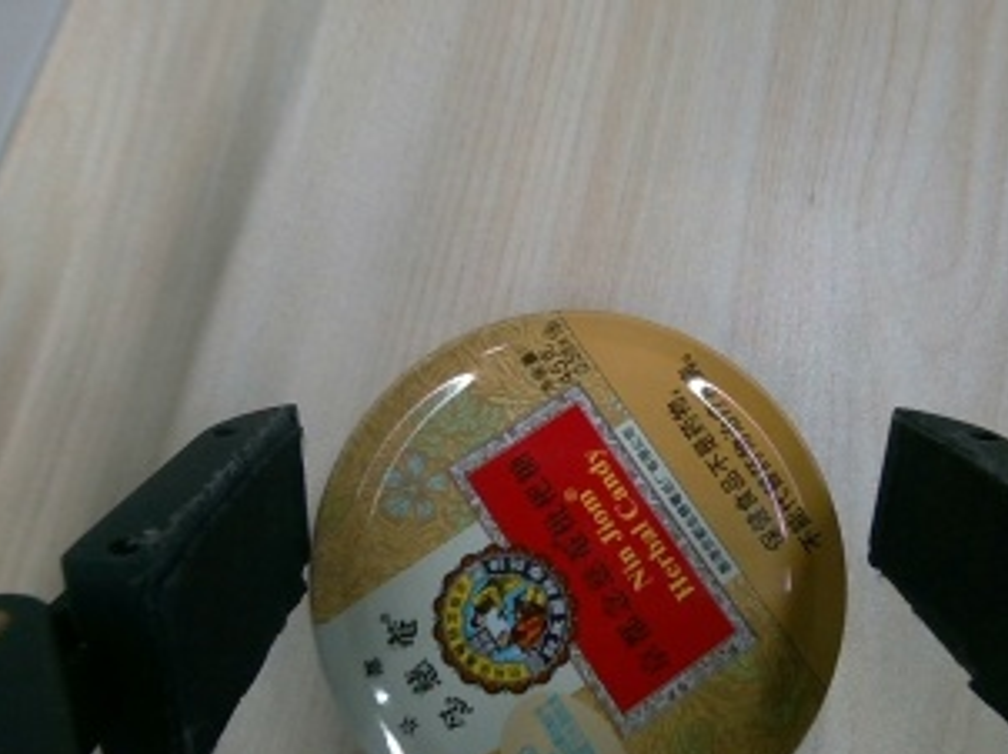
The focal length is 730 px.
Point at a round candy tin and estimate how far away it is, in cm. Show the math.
Pixel: (579, 582)
Opposite edges: (315, 557), (839, 557)
Span in pixels = 839 - 315 = 524 px
Physical span ≈ 6.9 cm
Distance from the camera = focal length × physical span / span in pixels = 730 × 6.9 / 524 = 9.6 cm
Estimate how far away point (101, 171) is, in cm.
12.9
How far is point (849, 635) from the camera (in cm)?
11.7
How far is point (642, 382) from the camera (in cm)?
9.9
